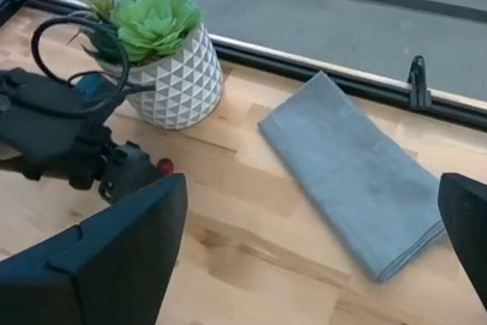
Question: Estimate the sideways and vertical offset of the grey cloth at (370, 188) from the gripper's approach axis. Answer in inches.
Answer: 3.2 right, 6.7 down

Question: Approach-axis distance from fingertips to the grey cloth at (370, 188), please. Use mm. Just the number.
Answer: 294

